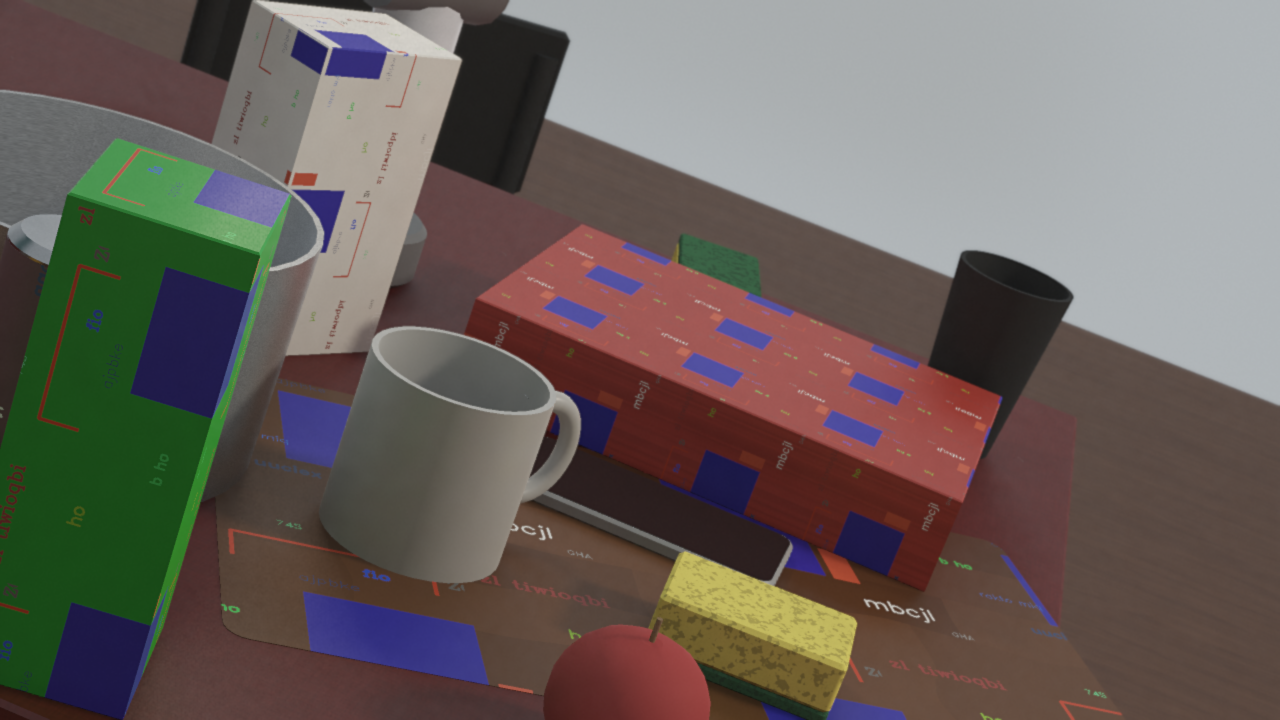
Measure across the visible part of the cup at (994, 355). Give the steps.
Actual span ~ 6.3 cm
Edge pixels: (939, 325), (1030, 375)
Span in the image = sqrt((1030 - 939)**2 + (375 - 325)**2) = 104 px
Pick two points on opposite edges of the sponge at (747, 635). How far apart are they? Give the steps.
Actual span ~ 8.7 cm
Edge pixels: (659, 601), (844, 674)
Span in the image = sqrt((844 - 659)**2 + (674 - 601)**2) = 199 px
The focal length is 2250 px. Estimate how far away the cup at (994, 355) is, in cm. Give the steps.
Distance = focal length * actual span / span in the image = 2250 * 6.3 / 104 = 136.3 cm
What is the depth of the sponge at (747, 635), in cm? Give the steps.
Distance = focal length * actual span / span in the image = 2250 * 8.7 / 199 = 98.4 cm
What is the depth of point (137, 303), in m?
0.760
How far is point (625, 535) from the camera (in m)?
1.107
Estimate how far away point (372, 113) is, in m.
1.144
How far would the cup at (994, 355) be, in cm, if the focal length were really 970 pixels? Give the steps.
Distance = focal length * actual span / span in the image = 970 * 6.3 / 104 = 58.8 cm
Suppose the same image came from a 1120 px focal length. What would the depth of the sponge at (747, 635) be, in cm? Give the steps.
Distance = focal length * actual span / span in the image = 1120 * 8.7 / 199 = 49.0 cm
